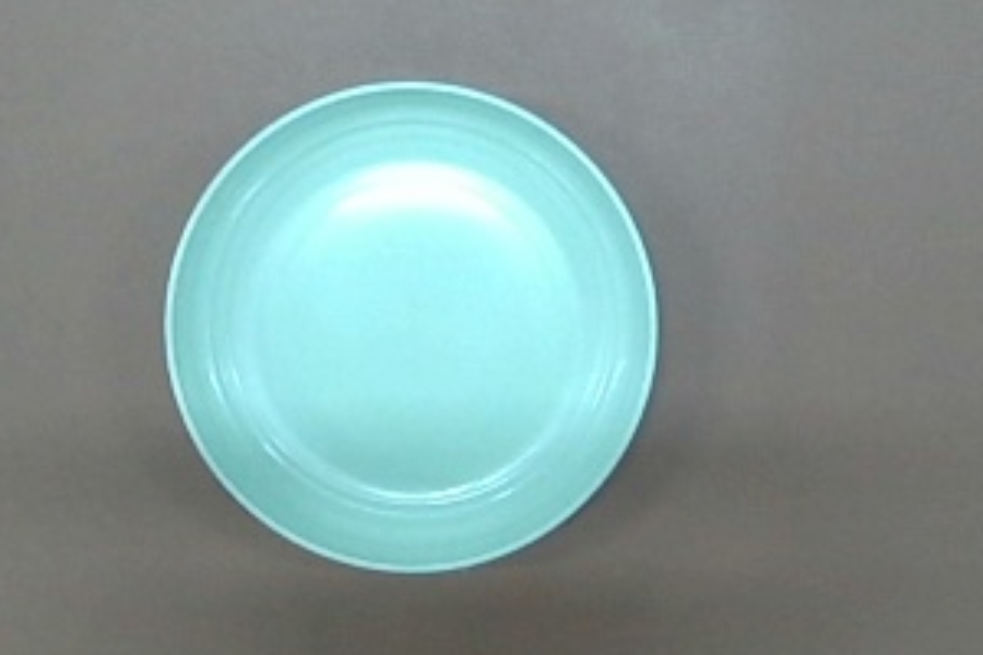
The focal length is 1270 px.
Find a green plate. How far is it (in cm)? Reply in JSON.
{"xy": [414, 306], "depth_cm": 53.0}
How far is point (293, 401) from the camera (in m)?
0.533
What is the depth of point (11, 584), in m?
0.551
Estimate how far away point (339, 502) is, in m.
0.528
